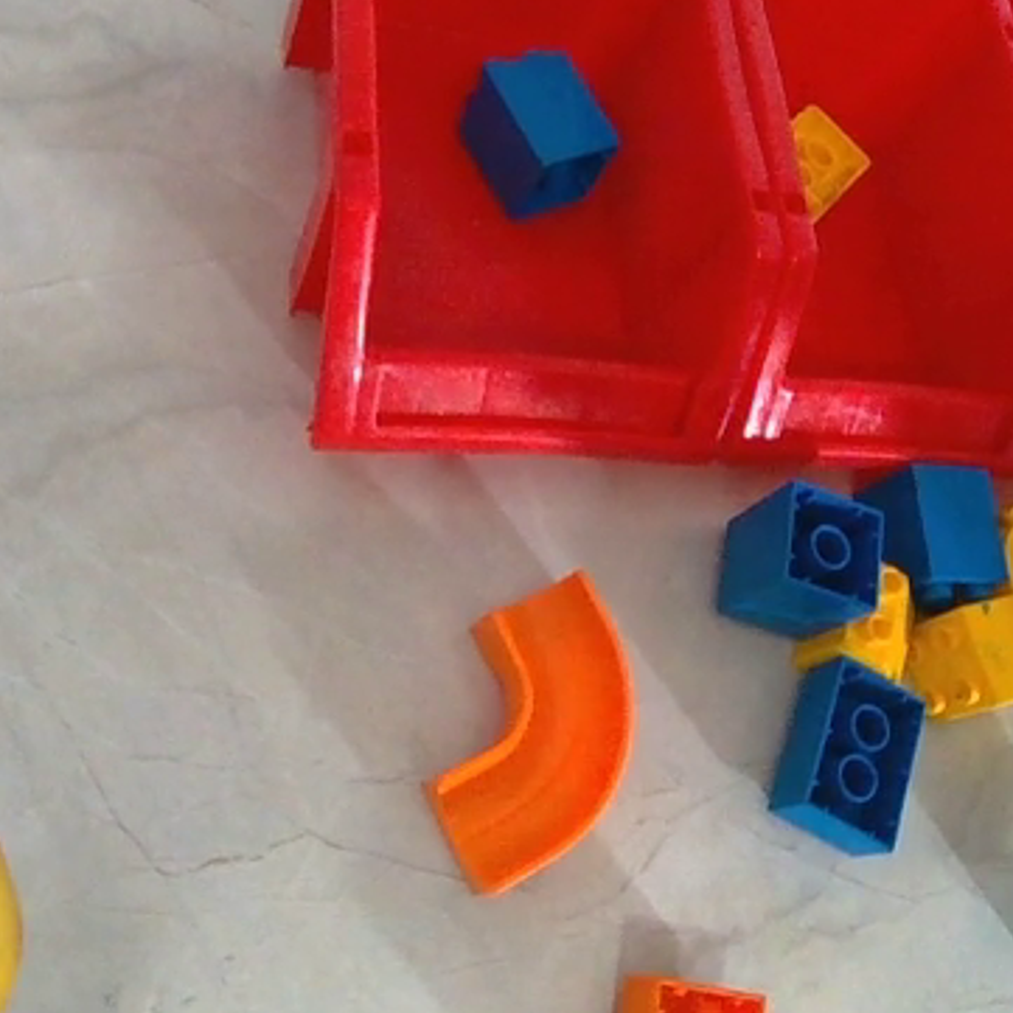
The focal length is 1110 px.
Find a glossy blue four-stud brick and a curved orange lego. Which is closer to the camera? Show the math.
Glossy blue four-stud brick: pixel (537, 133), depth ~ 34.1 cm
Curved orange lego: pixel (512, 806), depth ~ 28.4 cm
Depths: 28.4 < 34.1
Closer: curved orange lego
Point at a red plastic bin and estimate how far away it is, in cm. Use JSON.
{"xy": [587, 329], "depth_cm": 36.0}
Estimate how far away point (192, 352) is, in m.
0.31
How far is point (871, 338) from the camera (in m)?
0.41
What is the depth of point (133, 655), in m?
0.27
